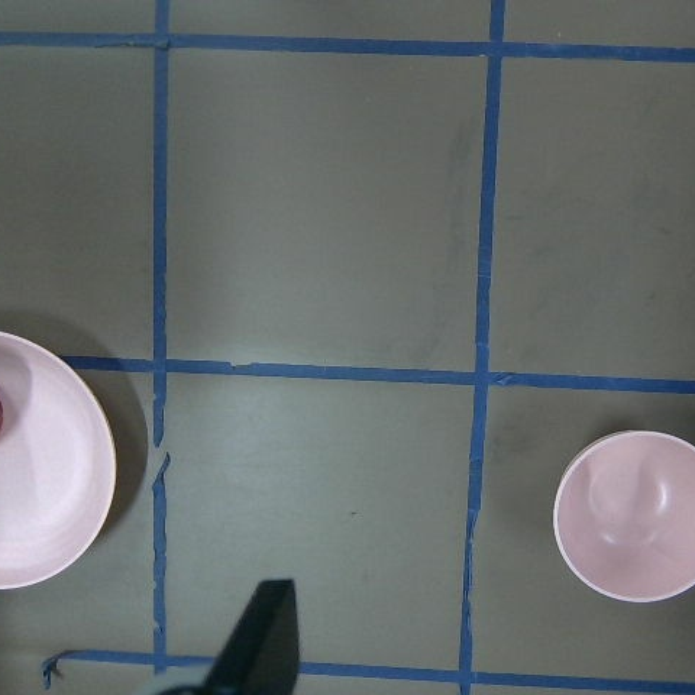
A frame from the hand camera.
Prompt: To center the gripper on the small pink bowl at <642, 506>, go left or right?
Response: right

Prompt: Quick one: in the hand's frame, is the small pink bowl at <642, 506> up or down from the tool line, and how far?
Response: 9.7 cm down

